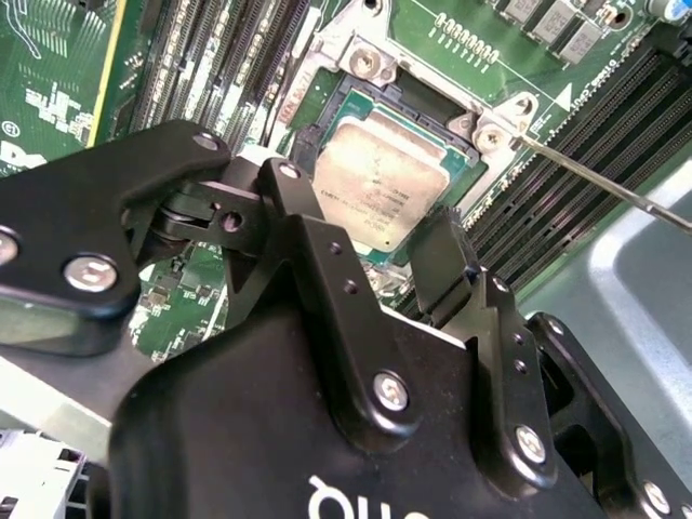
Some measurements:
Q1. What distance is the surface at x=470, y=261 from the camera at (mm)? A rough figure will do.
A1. 134

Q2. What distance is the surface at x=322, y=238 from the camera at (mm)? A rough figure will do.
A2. 91

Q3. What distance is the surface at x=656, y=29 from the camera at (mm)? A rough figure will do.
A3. 119

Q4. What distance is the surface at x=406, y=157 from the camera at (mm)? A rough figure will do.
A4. 137

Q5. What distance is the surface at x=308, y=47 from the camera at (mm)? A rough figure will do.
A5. 121

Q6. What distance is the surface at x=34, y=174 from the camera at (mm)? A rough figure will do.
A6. 70

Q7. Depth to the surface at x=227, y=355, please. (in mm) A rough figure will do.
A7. 64

